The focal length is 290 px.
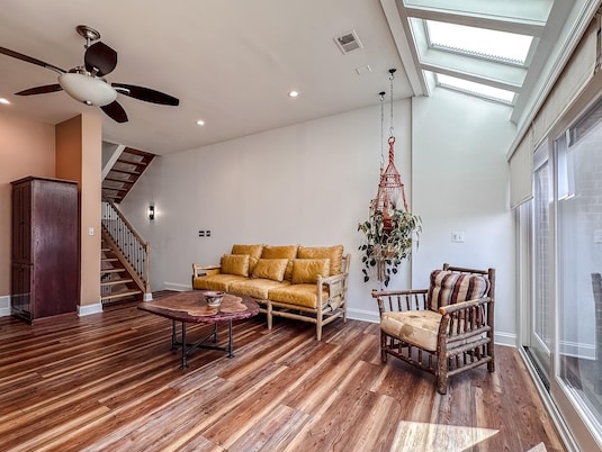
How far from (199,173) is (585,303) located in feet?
18.9

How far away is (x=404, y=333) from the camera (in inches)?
103

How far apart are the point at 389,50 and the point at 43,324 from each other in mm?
5438

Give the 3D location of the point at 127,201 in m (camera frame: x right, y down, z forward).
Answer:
(-4.40, -0.60, 7.11)

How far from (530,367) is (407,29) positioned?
124 inches

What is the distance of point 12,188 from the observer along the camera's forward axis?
422 cm

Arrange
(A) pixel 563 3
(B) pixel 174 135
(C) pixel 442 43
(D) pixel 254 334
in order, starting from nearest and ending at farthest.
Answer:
(A) pixel 563 3
(C) pixel 442 43
(D) pixel 254 334
(B) pixel 174 135

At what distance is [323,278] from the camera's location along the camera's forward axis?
3740 millimetres

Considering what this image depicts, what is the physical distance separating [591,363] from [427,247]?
2.07 m

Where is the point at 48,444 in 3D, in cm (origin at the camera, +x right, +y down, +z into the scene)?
(-149, 129, 158)

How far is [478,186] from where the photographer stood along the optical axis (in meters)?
3.64

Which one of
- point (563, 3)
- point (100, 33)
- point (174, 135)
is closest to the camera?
point (563, 3)

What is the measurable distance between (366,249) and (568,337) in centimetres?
229

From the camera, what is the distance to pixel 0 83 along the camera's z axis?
3350 millimetres

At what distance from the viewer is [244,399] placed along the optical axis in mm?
2153

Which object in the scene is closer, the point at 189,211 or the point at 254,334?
the point at 254,334

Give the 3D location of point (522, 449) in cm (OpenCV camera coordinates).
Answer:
(127, 129, 177)

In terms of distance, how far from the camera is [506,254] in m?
3.51

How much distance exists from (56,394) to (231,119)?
3.99m

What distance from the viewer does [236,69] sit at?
3240 mm

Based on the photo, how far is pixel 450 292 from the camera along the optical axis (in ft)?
9.64

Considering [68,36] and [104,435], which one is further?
[68,36]

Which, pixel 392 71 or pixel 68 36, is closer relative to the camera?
pixel 68 36
